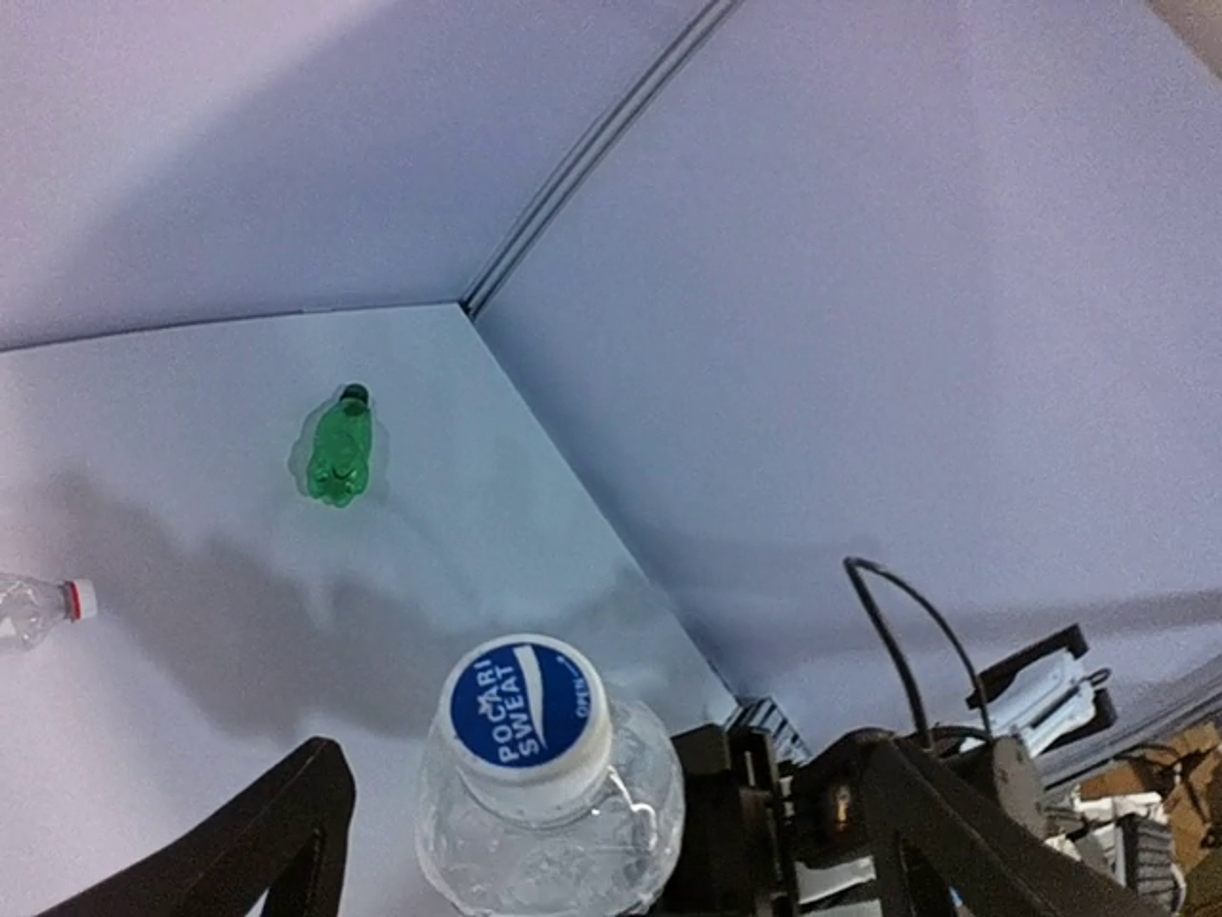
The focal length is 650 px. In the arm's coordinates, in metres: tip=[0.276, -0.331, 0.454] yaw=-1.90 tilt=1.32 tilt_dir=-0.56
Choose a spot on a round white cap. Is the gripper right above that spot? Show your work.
Round white cap: at (520, 705)
Going straight down, the gripper lands at: (527, 808)
Error right in the picture ~ -0.009 m
Error up in the picture ~ 0.016 m
Picture right, in the arm's axes = (cos(yaw), sin(yaw)) = (cos(-1.90), sin(-1.90)) = (-0.323, -0.946)
Picture up, in the arm's axes = (-sin(yaw), cos(yaw)) = (0.946, -0.323)
Move = error right * picture right + error up * picture up = -0.009 * (-0.323, -0.946) + 0.016 * (0.946, -0.323) = (0.018, 0.003) m
Target = tip + move = (0.276, -0.331) + (0.018, 0.003) = (0.294, -0.328) m
Distance to move = sqrt(0.018**2 + 0.003**2) = 0.018 m
Lined up (within 0.02 m)? 0.018 < 0.02, so yes
